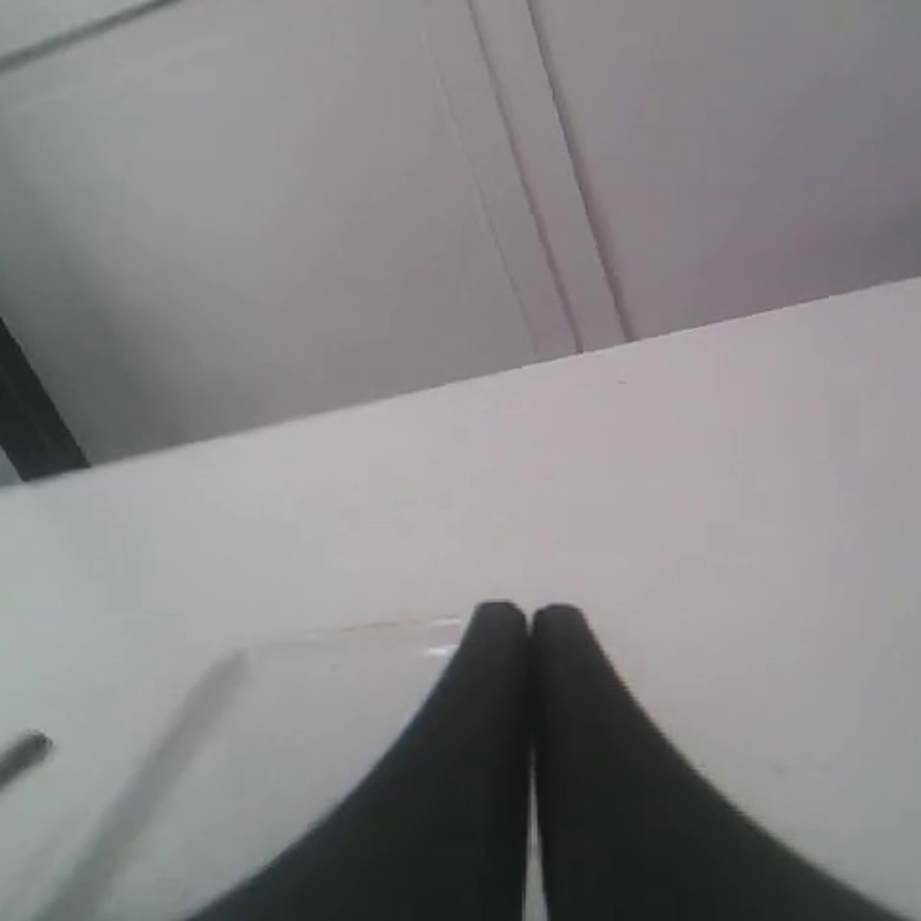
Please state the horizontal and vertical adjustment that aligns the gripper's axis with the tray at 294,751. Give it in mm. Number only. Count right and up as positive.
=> (-104, -226)
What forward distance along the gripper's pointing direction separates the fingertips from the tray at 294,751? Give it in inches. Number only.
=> 10.3
